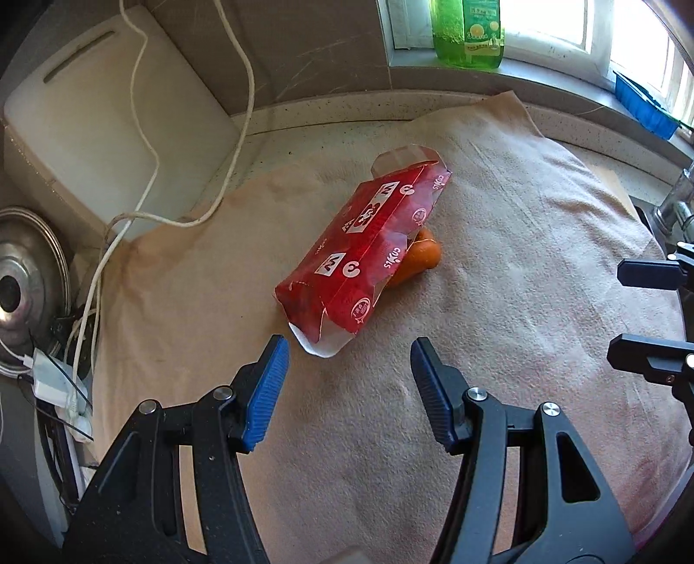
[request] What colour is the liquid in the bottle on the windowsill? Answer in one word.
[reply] Green
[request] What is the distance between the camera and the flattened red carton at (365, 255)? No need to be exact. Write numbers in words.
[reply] fifteen centimetres
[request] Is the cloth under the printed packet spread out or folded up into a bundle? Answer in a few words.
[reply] Spread out
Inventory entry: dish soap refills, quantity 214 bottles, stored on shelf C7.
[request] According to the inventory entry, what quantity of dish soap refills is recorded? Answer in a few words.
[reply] 214 bottles
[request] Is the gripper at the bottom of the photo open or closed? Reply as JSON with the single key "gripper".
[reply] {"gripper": "open"}
